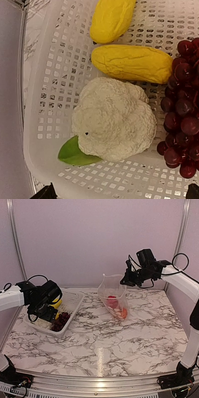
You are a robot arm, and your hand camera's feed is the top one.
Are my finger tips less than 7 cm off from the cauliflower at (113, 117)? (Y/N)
N
